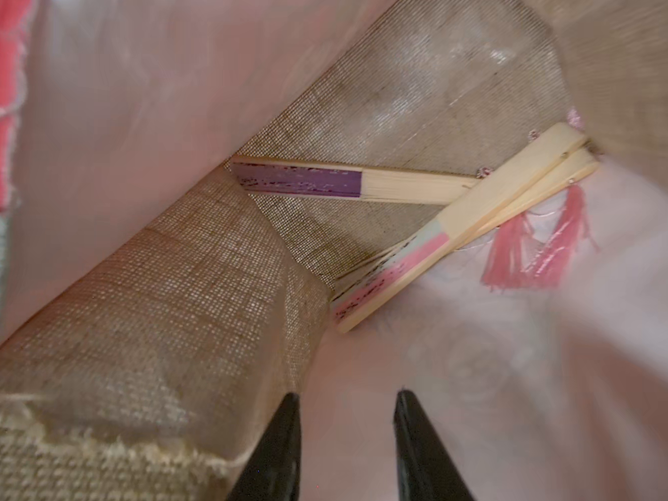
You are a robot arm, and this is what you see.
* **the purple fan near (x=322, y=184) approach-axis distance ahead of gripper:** 188 millimetres.
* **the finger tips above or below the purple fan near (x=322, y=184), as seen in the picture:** Below.
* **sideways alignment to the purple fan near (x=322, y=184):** 16 millimetres left.
